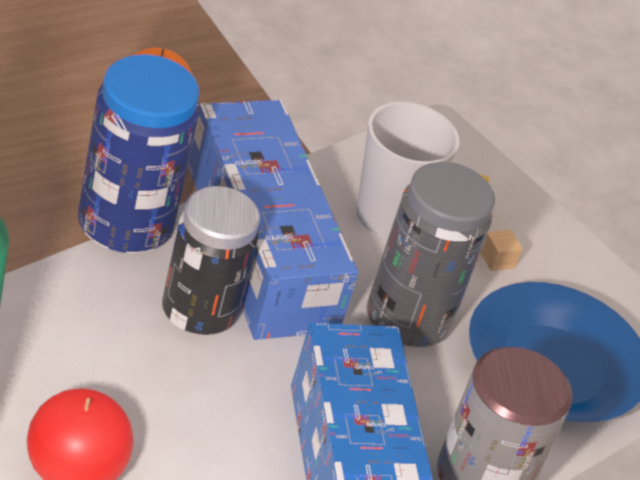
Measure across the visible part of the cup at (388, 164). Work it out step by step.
Actual span ≈ 10.1 cm
Edges: (357, 202), (434, 110)
Span in the image = √((434 − 357)² + (202 − 110)²) = 120 px
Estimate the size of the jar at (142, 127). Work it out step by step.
Actual span ≈ 16.2 cm
Edges: (118, 251), (157, 56)
Span in the image = √((157 − 118)² + (251 − 56)²) = 199 px
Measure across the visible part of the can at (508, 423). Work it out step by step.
Actual span ≈ 7.3 cm
Edges: (459, 404), (553, 442)
Span in the image = √((553 − 459)² + (442 − 404)²) = 101 px
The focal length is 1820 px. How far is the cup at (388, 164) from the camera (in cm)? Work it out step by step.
Depth = focal length × actual span / span in the image = 1820 × 10.1 / 120 = 153.2 cm
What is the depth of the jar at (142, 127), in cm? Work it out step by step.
Depth = focal length × actual span / span in the image = 1820 × 16.2 / 199 = 148.2 cm
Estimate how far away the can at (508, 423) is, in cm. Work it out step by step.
Depth = focal length × actual span / span in the image = 1820 × 7.3 / 101 = 131.5 cm
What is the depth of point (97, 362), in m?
1.375
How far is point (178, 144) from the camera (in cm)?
139.2
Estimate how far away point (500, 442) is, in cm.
129.3
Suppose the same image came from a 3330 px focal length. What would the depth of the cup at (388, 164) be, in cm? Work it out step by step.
Depth = focal length × actual span / span in the image = 3330 × 10.1 / 120 = 280.3 cm
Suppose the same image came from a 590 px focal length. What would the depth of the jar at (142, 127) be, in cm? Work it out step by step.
Depth = focal length × actual span / span in the image = 590 × 16.2 / 199 = 48.0 cm
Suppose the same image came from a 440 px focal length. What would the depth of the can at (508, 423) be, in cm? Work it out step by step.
Depth = focal length × actual span / span in the image = 440 × 7.3 / 101 = 31.8 cm
